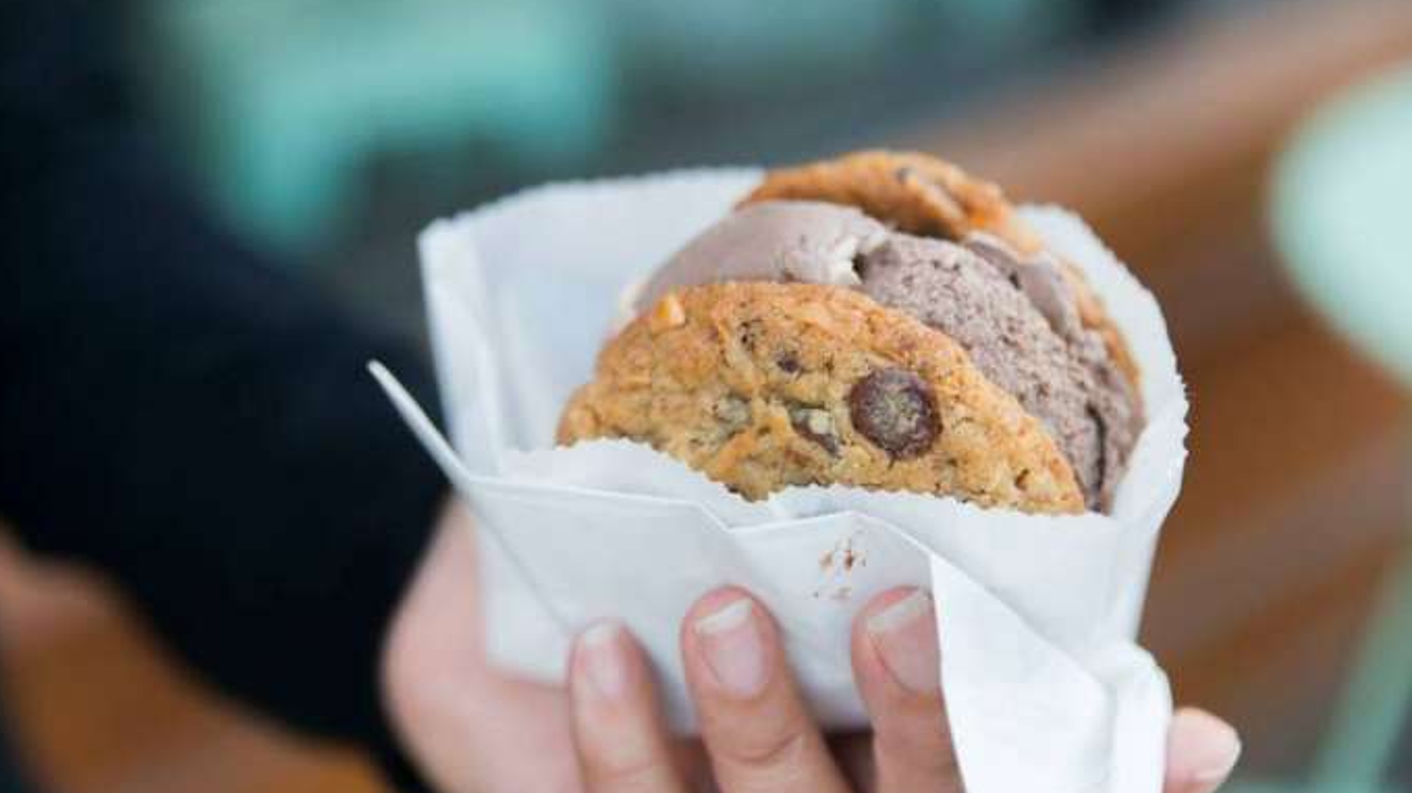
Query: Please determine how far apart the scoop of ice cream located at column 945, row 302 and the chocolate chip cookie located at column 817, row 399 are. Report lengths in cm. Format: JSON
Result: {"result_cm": 3.0}
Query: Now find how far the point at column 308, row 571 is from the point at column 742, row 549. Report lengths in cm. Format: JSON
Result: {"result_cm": 20.1}
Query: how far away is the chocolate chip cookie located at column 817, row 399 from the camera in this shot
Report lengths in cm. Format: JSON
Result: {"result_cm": 46.1}
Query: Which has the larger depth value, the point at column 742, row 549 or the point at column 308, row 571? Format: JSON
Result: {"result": "point at column 308, row 571"}
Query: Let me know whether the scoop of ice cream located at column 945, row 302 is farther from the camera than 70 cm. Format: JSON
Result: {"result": false}
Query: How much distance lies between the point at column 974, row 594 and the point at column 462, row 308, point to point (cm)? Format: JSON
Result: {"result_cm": 11.3}
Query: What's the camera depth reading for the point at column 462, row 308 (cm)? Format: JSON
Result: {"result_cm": 51.3}
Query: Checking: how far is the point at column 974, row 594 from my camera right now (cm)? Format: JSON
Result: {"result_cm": 45.2}
